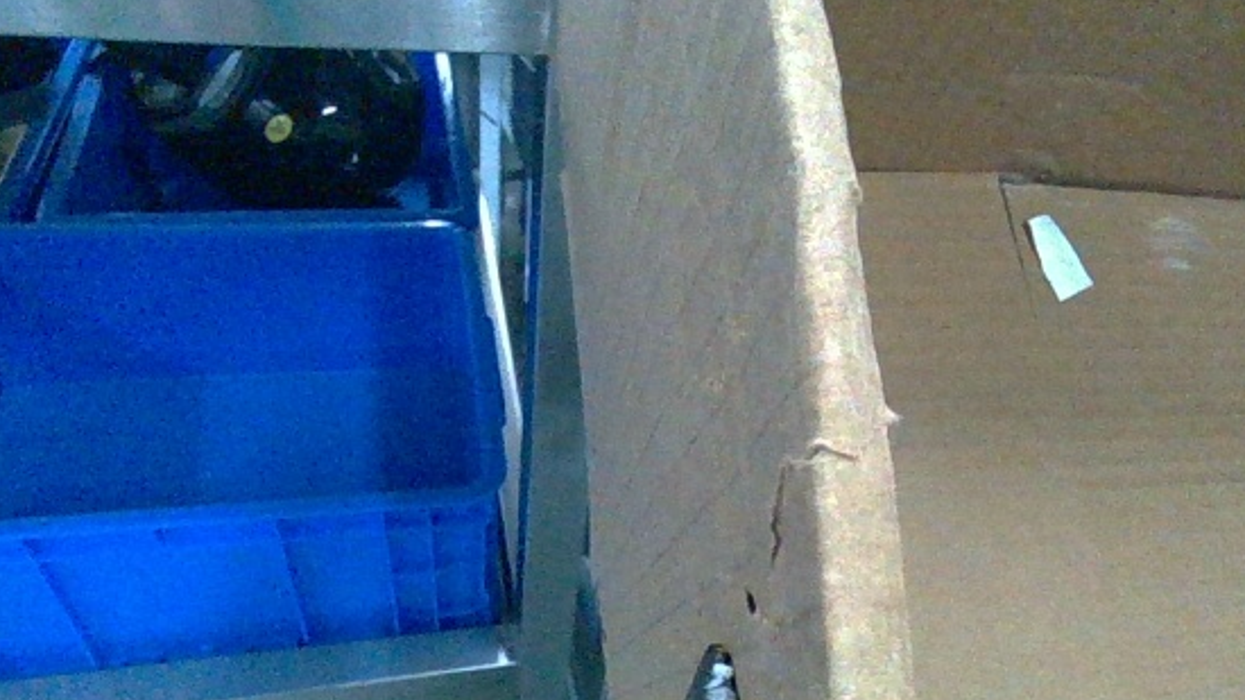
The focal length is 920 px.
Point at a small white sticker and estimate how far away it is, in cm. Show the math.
Location: (1065, 272)
Opposite edges: (1034, 216), (1077, 293)
Size in pixels = sqrt((1077 - 1034)**2 + (293 - 216)**2) = 88 px
True size ~ 3.1 cm
Depth = focal length * true size / size in pixels = 920 * 3.1 / 88 = 32.4 cm
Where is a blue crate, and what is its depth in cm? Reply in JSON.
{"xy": [109, 168], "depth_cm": 91.9}
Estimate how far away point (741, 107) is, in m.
0.084
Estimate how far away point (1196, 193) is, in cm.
34.7
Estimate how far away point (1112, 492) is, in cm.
29.9
